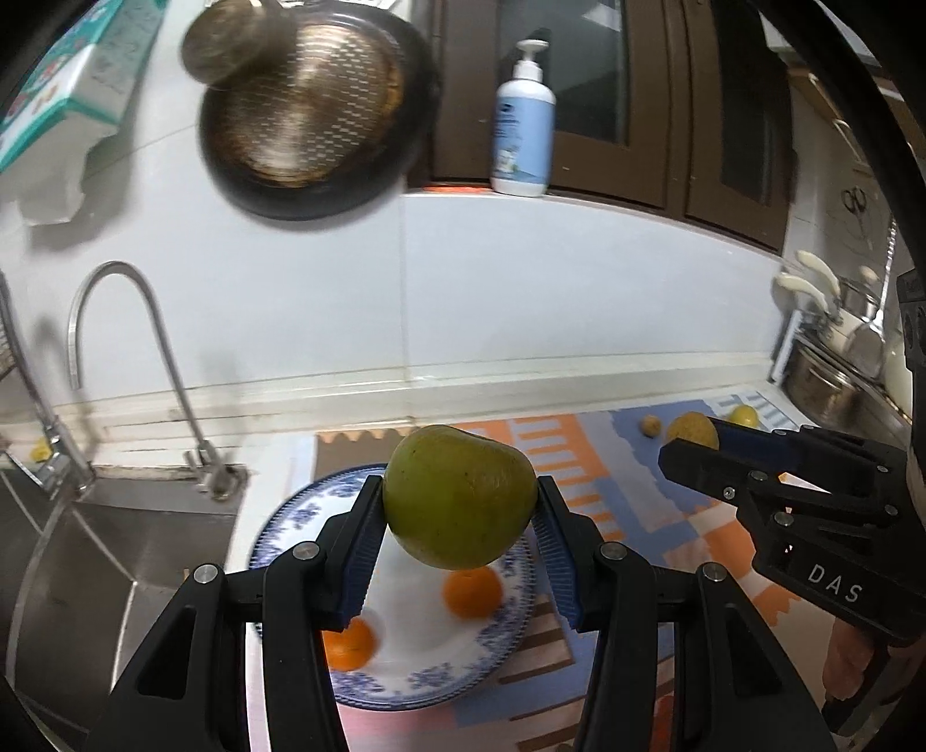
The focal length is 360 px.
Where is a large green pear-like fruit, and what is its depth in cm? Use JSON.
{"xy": [458, 491], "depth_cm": 9.6}
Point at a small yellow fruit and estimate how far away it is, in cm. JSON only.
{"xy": [693, 427], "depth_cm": 13.2}
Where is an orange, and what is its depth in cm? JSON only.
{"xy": [470, 591], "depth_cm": 20.3}
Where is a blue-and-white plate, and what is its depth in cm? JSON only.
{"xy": [432, 653], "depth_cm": 18.5}
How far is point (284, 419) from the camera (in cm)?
37.7
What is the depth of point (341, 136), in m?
0.216
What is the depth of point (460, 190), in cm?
32.1
